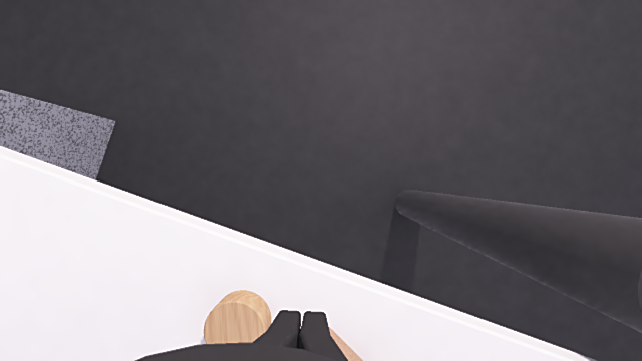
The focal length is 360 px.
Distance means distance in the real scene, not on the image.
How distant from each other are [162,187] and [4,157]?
0.965m

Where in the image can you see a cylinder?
(237,319)

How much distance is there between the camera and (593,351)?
1160mm

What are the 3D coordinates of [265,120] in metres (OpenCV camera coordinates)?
(-0.186, -0.199, 1.187)

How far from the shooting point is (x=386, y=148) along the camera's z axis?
1.177 metres

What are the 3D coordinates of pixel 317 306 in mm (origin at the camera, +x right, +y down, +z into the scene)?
(-3, 96, 270)

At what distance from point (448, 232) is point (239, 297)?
50.0cm

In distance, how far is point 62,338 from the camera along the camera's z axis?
0.276 meters

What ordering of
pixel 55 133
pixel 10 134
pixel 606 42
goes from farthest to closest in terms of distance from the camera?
1. pixel 606 42
2. pixel 55 133
3. pixel 10 134

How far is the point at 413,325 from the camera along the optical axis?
0.881 feet

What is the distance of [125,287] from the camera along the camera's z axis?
0.274 meters

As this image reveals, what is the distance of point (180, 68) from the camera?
119.5 cm

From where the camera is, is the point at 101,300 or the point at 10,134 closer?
the point at 101,300

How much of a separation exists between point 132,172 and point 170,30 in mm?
495

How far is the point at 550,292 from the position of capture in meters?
1.163

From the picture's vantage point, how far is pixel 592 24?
3.797ft

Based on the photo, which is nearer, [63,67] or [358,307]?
[358,307]

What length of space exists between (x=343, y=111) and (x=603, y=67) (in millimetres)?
854
